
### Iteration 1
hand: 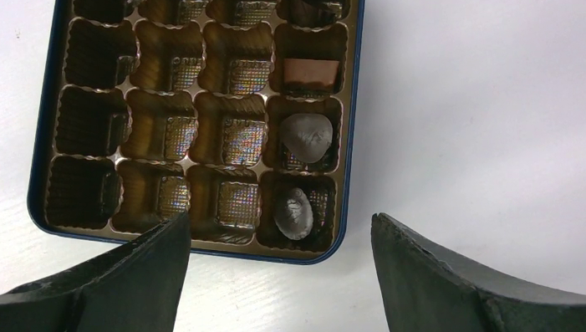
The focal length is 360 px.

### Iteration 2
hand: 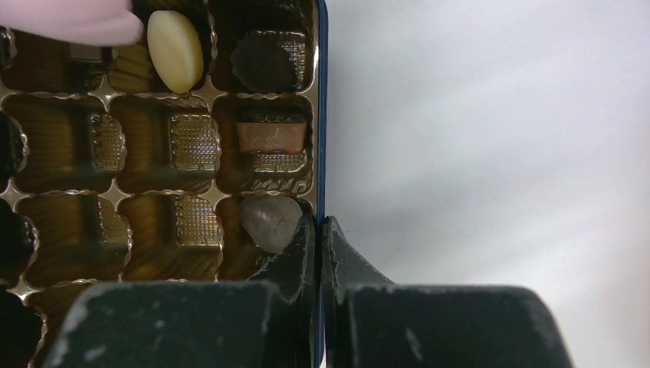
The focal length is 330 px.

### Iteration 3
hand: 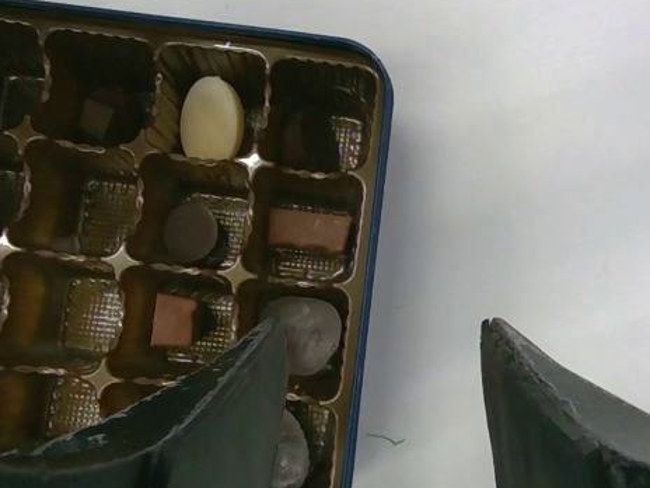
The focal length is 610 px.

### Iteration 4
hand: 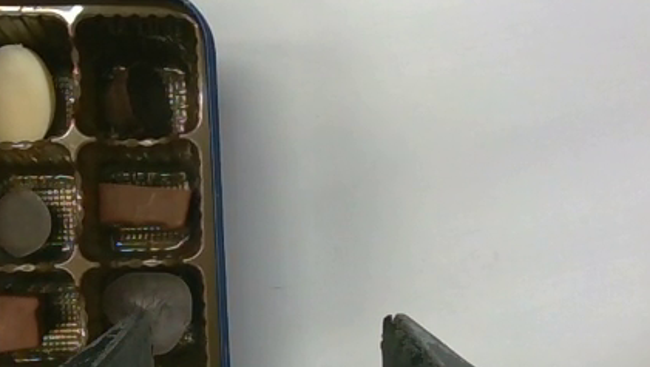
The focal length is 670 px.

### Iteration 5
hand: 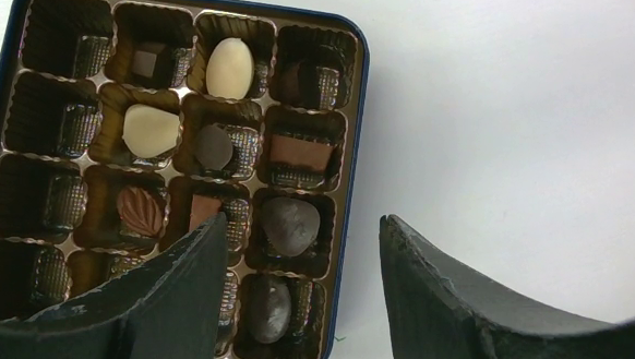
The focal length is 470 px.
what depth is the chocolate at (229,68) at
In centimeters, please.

25.7 centimeters

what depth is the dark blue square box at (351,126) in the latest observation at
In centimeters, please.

23.5 centimeters

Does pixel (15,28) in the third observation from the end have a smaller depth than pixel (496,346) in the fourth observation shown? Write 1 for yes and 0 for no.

1

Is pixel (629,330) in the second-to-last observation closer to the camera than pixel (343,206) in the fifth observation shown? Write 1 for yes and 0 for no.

0

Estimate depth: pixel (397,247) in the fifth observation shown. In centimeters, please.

11.9 centimeters

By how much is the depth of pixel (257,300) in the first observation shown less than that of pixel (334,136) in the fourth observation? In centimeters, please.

5.1 centimeters

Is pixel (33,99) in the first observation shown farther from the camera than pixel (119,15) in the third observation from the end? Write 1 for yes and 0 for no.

1

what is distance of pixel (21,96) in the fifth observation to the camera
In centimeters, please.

23.6 centimeters

